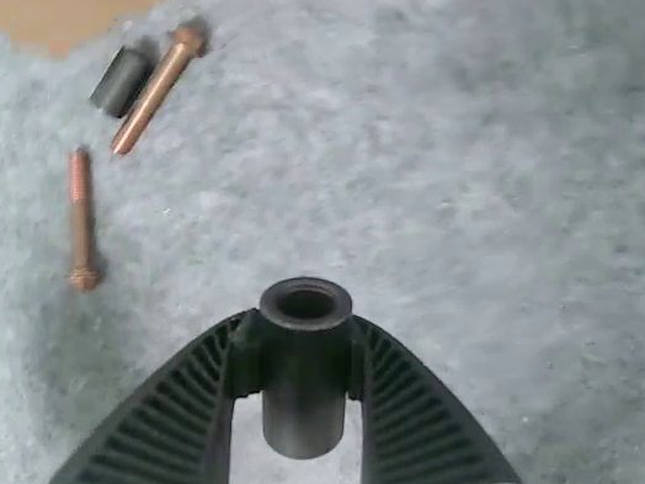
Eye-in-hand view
Q1. How far apart are pixel 329,388 and pixel 102,269 in real space, point to point in inches?
A1. 8.9 in

Q2. Is pixel 347,455 nearer than 4 in to the camera or not? Yes or no?
A2. no

Q3. Depth reading at pixel 635,177 in inches?
A3. 9.4 in

Q4. Work out how far pixel 614,63 is from the camera's viewpoint. Give it in inches.
A4. 9.4 in

Q5. Estimate how far from the lens pixel 102,269 is. Give it in inches.
A5. 12.2 in

Q6. Pixel 548,391 vs pixel 329,388, which is nearer the lens?
A6. pixel 329,388

